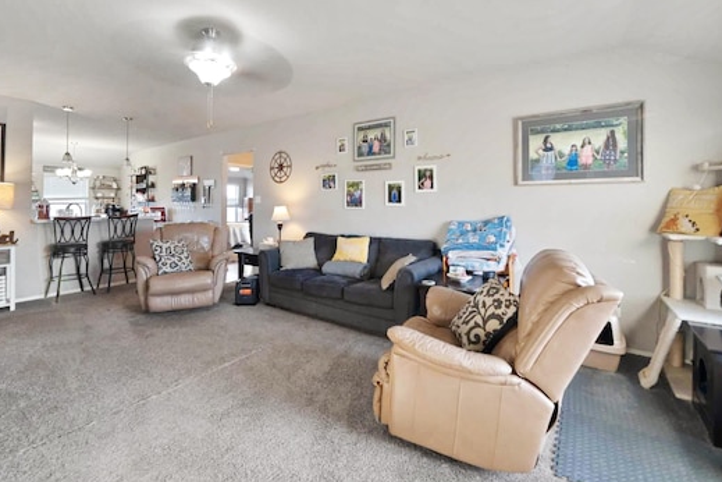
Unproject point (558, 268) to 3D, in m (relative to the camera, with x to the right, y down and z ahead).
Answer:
(0.83, 0.11, 1.49)

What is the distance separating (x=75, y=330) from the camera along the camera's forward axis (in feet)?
11.0

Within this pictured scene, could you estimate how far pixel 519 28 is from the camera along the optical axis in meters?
2.56

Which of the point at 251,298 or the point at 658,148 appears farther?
the point at 251,298

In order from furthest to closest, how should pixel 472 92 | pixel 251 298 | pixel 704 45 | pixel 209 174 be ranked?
1. pixel 209 174
2. pixel 251 298
3. pixel 472 92
4. pixel 704 45

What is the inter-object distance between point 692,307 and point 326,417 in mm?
2467

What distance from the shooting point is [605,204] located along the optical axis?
292 centimetres

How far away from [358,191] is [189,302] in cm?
228

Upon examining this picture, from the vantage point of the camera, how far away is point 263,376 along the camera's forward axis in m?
2.46

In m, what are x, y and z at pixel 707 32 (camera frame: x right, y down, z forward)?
(2.22, -1.33, 2.26)

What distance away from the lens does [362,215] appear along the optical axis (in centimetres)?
438

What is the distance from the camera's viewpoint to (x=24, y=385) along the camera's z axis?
7.64 feet

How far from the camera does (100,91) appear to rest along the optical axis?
13.2 feet

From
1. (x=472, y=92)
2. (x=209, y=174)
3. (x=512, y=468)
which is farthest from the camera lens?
(x=209, y=174)

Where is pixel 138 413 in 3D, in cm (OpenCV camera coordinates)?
(-126, 97, 203)

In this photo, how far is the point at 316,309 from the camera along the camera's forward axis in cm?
369

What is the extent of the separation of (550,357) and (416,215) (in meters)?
2.67

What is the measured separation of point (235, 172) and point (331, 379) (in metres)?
9.00

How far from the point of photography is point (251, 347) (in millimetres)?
2973

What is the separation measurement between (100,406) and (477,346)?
7.16ft

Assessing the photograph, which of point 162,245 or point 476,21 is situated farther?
point 162,245

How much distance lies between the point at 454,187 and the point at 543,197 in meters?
0.85
